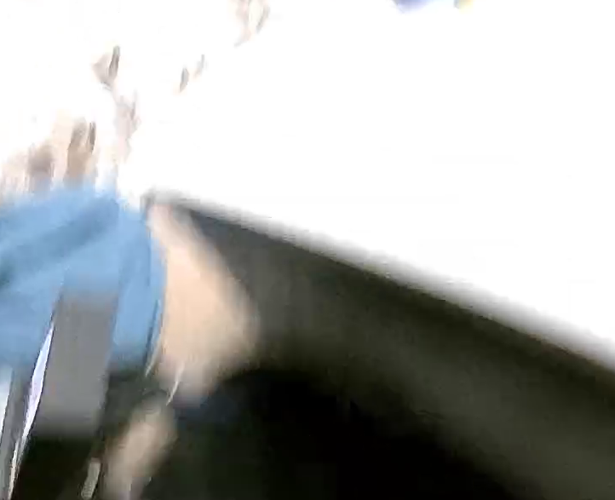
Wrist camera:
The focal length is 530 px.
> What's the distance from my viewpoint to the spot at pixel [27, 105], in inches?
49.9 inches
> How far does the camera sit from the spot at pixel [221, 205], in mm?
298 millimetres
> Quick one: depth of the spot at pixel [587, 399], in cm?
13.0 centimetres
